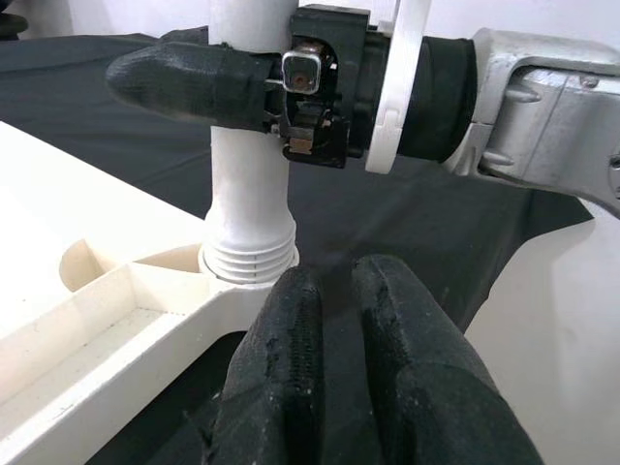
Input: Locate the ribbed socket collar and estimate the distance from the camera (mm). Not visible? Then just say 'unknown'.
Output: (x=247, y=258), 217 millimetres
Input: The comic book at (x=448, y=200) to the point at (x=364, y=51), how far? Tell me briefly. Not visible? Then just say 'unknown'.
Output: unknown
